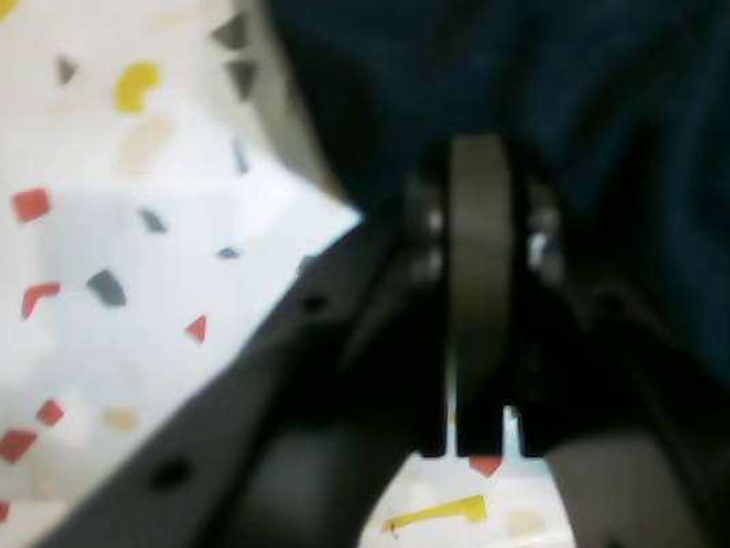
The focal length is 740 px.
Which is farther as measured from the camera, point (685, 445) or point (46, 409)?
point (46, 409)

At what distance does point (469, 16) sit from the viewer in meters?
0.160

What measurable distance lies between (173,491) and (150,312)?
0.126 meters

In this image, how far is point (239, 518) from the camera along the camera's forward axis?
66 mm

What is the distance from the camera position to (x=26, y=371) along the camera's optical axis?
19.2cm

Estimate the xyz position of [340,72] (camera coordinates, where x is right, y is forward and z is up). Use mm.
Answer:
(-5, 164, 45)

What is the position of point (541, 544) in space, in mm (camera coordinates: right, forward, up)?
(50, 205, -75)

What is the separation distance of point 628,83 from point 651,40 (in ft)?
0.037

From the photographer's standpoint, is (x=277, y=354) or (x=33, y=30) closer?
(x=277, y=354)

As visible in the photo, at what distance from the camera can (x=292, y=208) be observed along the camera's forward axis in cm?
17.9

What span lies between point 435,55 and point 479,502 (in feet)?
0.397

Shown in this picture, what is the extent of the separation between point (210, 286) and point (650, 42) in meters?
0.120

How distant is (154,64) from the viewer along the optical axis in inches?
6.55

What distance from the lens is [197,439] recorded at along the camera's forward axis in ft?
0.236

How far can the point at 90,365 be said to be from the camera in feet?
0.630

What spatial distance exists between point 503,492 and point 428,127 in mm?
104

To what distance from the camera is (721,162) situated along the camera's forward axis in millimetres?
167

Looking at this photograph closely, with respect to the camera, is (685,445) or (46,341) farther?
(46,341)

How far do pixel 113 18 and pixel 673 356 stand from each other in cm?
13.8

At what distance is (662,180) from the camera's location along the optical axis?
166 mm

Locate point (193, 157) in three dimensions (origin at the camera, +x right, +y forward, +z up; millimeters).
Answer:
(-38, 174, 27)
